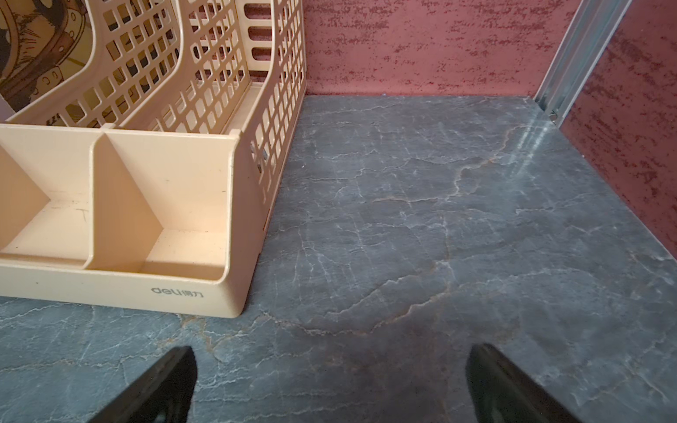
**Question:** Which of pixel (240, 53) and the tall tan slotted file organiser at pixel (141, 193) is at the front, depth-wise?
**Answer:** The tall tan slotted file organiser at pixel (141, 193) is in front.

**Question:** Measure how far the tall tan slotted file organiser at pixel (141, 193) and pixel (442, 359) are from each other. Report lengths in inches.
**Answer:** Best guess: 9 in.

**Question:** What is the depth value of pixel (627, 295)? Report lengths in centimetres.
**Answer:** It's about 22 cm away.

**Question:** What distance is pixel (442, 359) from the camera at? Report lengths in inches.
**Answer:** Roughly 7 in.

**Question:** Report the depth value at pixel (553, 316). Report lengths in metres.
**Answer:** Around 0.21 m.

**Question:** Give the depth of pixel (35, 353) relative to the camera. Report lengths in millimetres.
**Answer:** Looks like 182 mm.

